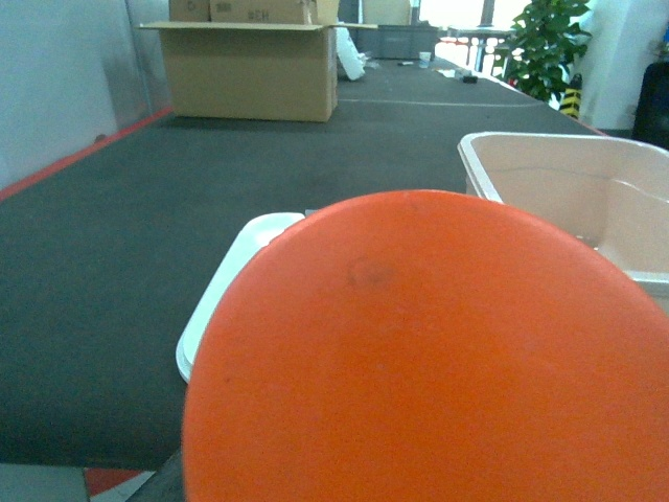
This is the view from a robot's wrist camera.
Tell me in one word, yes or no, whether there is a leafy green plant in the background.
Yes
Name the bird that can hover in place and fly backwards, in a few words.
The hummingbird
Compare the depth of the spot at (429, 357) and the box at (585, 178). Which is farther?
The box.
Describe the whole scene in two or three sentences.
A large, rounded orange object fills much of the foreground, partly hiding a white tray-like item on a dark surface. A pale open bin sits to the right, and cardboard boxes are stacked farther back on the left. The bright background looks like an indoor workspace.
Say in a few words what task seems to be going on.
Possibly moving a round orange object
